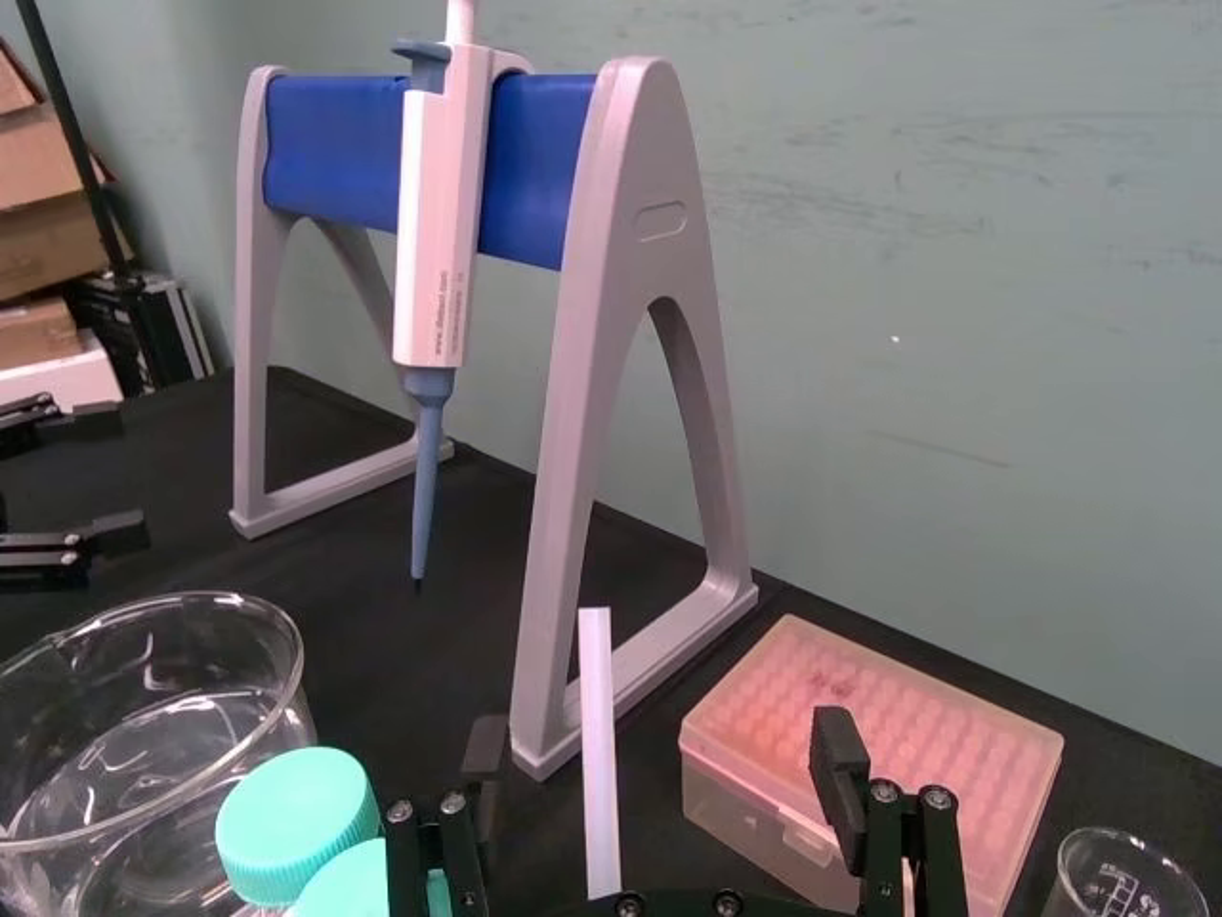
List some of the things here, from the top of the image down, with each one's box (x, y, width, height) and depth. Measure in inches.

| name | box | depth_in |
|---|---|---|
| white pipette | [393, 0, 134, 590] | 10.8 |
| cardboard box | [0, 44, 107, 256] | 56.2 |
| blue pipette stand | [231, 57, 527, 722] | 9.7 |
| cardboard box | [0, 298, 82, 73] | 55.3 |
| small glass beaker | [0, 592, 315, 325] | 9.7 |
| white plastic strip | [579, 608, 43, 292] | 6.1 |
| pink pipette tip box | [680, 615, 384, 302] | 10.6 |
| teal plastic cap | [216, 747, 164, 160] | 6.7 |

